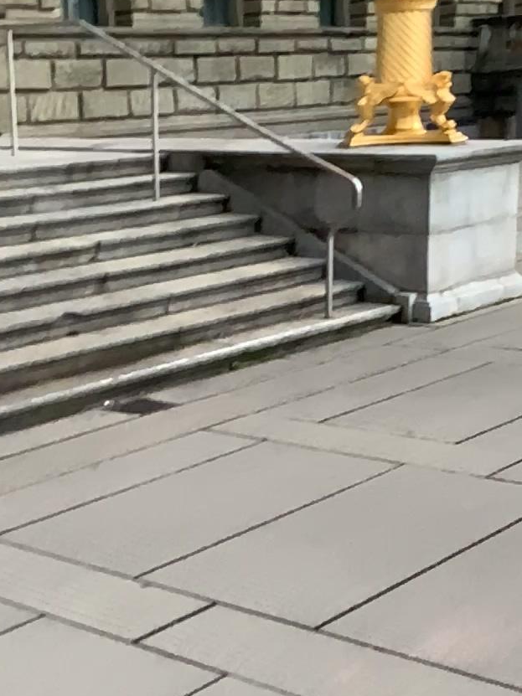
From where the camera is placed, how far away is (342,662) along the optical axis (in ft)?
12.3

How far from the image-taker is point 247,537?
480 centimetres

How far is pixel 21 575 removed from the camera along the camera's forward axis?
448cm

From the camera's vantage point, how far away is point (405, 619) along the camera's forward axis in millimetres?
4043
